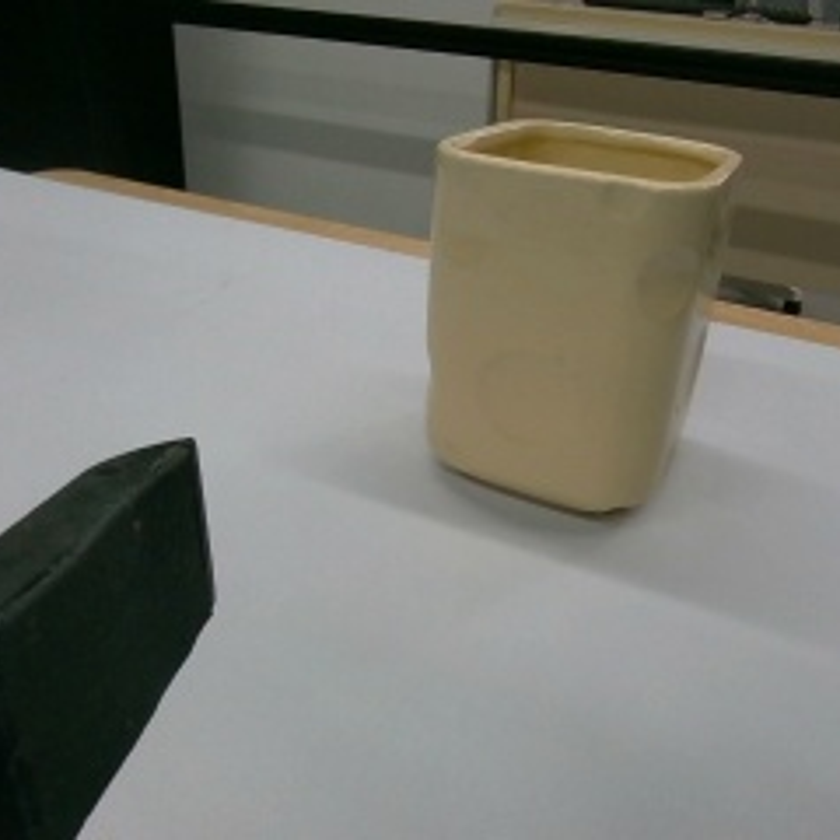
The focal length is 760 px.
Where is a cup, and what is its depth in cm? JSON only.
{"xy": [579, 208], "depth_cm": 20.0}
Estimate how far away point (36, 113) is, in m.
1.365
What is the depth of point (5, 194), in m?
0.535
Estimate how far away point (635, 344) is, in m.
0.213
